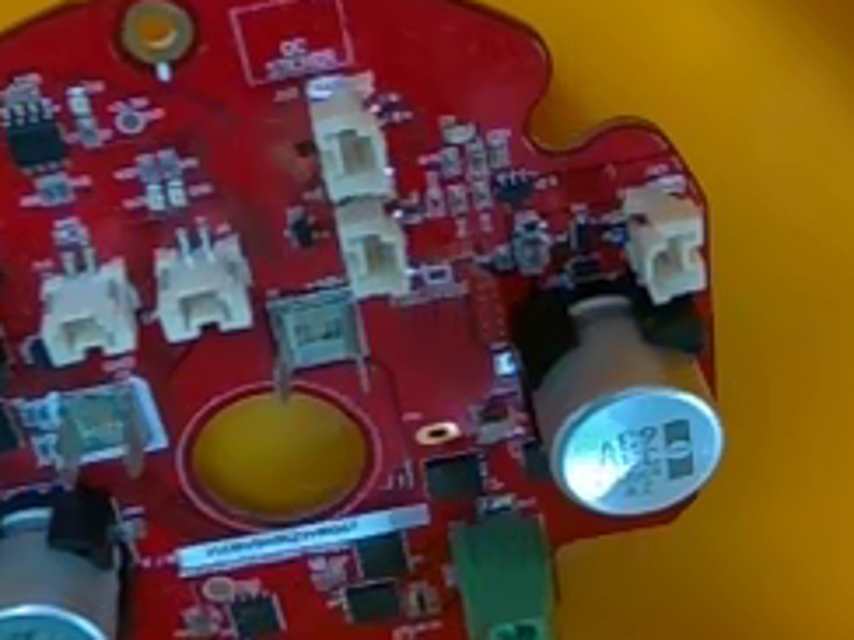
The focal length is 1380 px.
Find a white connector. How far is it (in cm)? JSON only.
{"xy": [663, 246], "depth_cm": 12.7}
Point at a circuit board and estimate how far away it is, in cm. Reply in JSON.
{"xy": [82, 246], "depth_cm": 12.9}
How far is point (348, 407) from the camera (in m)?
0.14
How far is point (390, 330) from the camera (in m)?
0.14
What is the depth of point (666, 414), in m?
0.12
